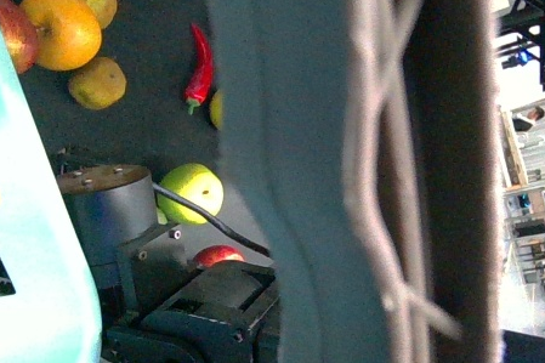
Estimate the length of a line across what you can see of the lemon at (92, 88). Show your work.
True span ≈ 5.9 cm
Opposite edges: (77, 100), (120, 69)
Span in pixels = √((120 - 77)² + (100 - 69)²) = 53 px
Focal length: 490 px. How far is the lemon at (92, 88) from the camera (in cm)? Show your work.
Depth = focal length × true span / span in pixels = 490 × 5.9 / 53 = 54.5 cm
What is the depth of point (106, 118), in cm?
56.6
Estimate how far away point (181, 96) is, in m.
0.691
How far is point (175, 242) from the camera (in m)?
0.248
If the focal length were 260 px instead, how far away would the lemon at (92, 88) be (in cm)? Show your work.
Depth = focal length × true span / span in pixels = 260 × 5.9 / 53 = 28.9 cm
